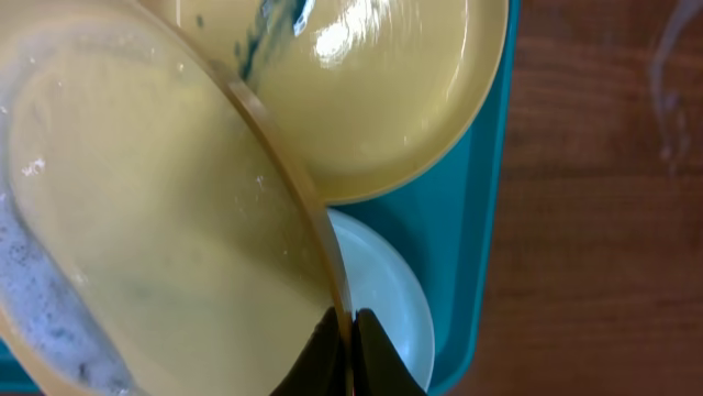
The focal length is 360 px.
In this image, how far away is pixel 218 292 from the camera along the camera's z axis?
0.108 meters

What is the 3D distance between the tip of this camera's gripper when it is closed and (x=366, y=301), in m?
0.147

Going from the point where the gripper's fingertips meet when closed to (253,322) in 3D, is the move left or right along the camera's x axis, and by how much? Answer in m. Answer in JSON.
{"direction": "left", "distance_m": 0.029}

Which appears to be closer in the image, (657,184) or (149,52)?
(149,52)

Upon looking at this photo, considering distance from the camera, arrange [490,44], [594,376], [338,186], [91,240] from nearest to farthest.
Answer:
1. [91,240]
2. [490,44]
3. [338,186]
4. [594,376]

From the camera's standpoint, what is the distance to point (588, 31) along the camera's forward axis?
0.204 metres

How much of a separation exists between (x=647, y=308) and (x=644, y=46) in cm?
17.6

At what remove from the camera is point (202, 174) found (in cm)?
9.8

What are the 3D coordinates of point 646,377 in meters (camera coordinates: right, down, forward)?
(0.222, 0.135, 0.263)

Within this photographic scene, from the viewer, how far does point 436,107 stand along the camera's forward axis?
202 mm

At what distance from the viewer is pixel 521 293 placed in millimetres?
246

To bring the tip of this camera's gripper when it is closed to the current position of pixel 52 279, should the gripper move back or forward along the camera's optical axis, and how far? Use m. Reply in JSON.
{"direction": "forward", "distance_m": 0.025}

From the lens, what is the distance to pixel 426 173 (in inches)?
8.67

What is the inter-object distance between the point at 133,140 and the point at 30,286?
69 mm

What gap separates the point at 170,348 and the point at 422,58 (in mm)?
179

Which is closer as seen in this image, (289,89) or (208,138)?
(208,138)

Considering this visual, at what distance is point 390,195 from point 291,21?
11.5 centimetres

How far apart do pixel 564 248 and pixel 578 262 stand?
15mm

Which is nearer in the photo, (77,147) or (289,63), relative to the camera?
(77,147)

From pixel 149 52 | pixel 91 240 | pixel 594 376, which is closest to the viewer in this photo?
pixel 149 52

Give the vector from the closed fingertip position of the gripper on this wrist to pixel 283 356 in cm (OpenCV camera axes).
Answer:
(-2.0, 1.4, 1.5)

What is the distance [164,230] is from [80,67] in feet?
0.167

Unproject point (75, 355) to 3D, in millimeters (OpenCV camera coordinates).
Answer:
(-95, 55, 123)

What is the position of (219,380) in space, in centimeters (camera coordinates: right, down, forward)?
(-4.3, 6.1, 11.7)

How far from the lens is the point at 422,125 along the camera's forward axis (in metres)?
0.206

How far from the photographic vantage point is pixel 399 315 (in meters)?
0.235

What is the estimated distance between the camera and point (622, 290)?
245 millimetres
